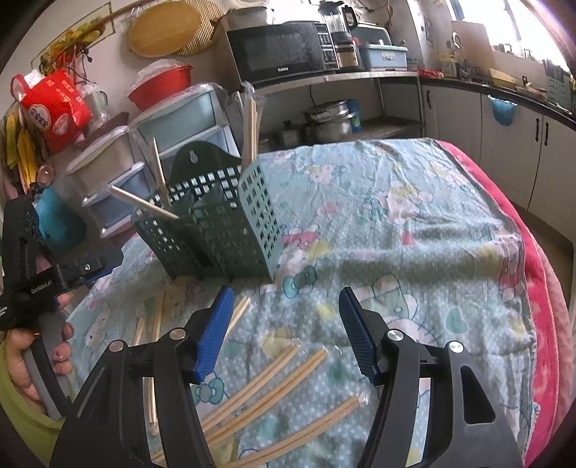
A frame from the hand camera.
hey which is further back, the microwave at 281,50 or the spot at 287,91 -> the spot at 287,91
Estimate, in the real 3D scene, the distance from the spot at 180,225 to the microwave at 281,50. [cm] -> About 82.8 cm apart.
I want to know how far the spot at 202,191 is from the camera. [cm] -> Somewhere near 27.3 cm.
